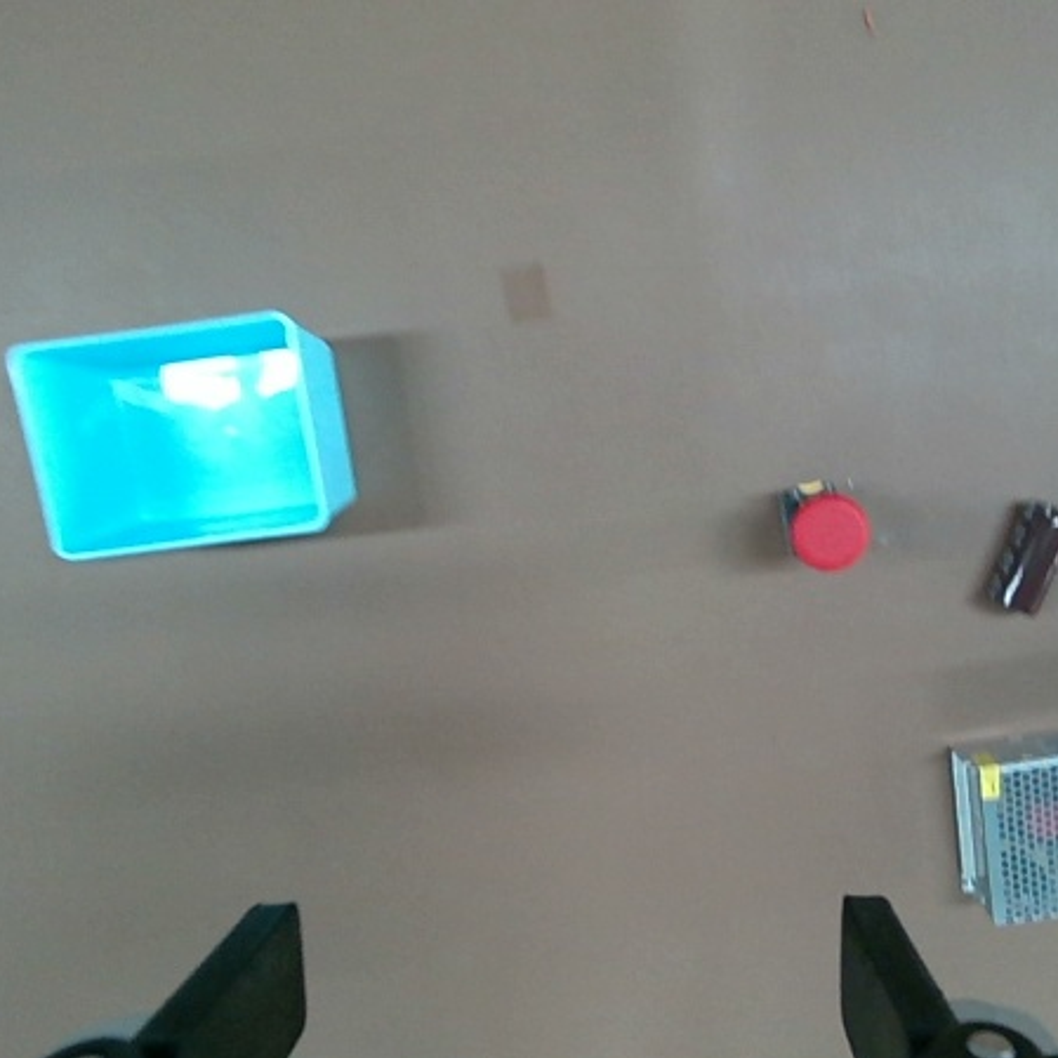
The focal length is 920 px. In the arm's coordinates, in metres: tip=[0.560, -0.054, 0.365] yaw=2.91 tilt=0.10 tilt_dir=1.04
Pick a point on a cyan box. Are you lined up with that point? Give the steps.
Cyan box: at (338, 451)
Going straight down, the gripper lands at: (636, 562)
Error right in the picture ≈ -0.160 m
Error up in the picture ≈ 0.068 m
Picture right, in the arm's axes = (cos(yaw), sin(yaw)) = (cos(2.91), sin(2.91)) = (-0.973, 0.230)
Picture up, in the arm's axes = (-sin(yaw), cos(yaw)) = (-0.230, -0.973)
Move = error right · picture right + error up · picture up = -0.160 · (-0.973, 0.230) + 0.068 · (-0.230, -0.973) = (0.140, -0.103) m
Target = tip + move = (0.560, -0.054) + (0.140, -0.103) = (0.700, -0.157) m
Distance to move = √(0.140² + (-0.103)²) = 0.174 m
Lined up (within 0.02 m)? 0.174 ≥ 0.02, so no
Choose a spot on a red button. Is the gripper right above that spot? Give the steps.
Red button: at (828, 531)
Going straight down, the gripper lands at: (636, 562)
Error right in the picture ≈ 0.096 m
Error up in the picture ≈ 0.028 m
Picture right, in the arm's axes = (cos(yaw), sin(yaw)) = (cos(2.91), sin(2.91)) = (-0.973, 0.230)
Picture up, in the arm's axes = (-sin(yaw), cos(yaw)) = (-0.230, -0.973)
Move = error right · picture right + error up · picture up = 0.096 · (-0.973, 0.230) + 0.028 · (-0.230, -0.973) = (-0.100, -0.005) m
Target = tip + move = (0.560, -0.054) + (-0.100, -0.005) = (0.460, -0.059) m
Distance to move = √((-0.100)² + (-0.005)²) = 0.100 m
Lined up (within 0.02 m)? 0.100 ≥ 0.02, so no
